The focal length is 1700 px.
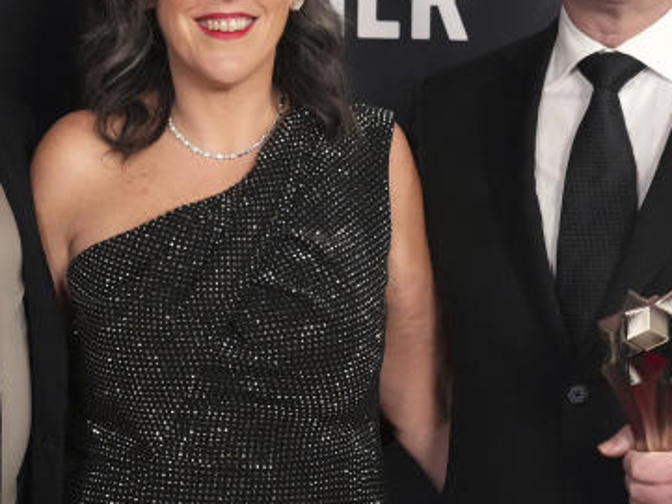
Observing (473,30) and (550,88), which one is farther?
(473,30)

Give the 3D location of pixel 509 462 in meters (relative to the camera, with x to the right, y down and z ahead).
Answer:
(0.21, 0.26, 2.10)

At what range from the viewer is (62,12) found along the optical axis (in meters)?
2.78

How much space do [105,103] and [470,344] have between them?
58cm

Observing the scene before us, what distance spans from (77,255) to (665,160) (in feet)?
2.41

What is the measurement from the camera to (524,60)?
2.30 m

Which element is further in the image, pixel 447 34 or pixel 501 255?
pixel 447 34

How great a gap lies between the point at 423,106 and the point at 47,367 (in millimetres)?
626

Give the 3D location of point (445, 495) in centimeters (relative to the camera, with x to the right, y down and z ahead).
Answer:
(14, 31, 217)

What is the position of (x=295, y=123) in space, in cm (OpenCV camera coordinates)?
(-5, -17, 223)

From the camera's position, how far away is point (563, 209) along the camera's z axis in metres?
2.09

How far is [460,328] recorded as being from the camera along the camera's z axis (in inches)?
84.6

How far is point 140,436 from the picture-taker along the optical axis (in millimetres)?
2095

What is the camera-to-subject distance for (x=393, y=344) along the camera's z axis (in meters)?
2.31

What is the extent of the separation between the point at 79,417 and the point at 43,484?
118 mm

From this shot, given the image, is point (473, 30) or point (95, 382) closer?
point (95, 382)

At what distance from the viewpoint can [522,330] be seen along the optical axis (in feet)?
6.86

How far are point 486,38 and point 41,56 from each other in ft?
2.48

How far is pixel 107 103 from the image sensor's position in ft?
7.38

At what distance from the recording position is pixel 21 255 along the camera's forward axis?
2.11m

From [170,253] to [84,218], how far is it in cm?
15
